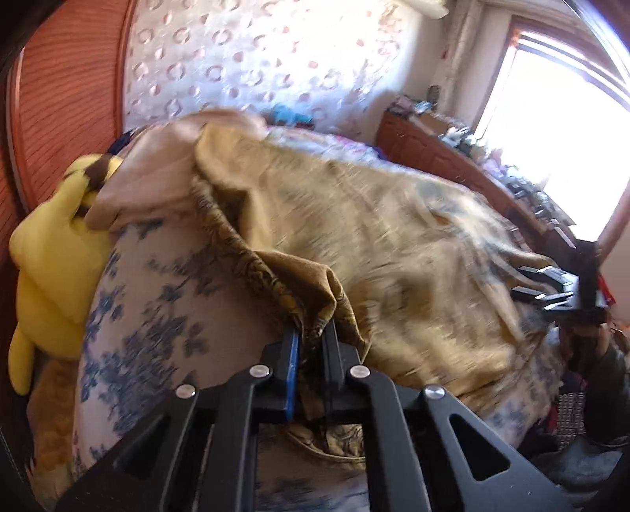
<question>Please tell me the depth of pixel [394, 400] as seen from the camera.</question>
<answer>Its depth is about 59 mm.</answer>
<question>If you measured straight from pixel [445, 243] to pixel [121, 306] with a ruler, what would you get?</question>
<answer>Roughly 305 mm.</answer>
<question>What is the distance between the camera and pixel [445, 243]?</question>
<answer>Maybe 242 mm.</answer>
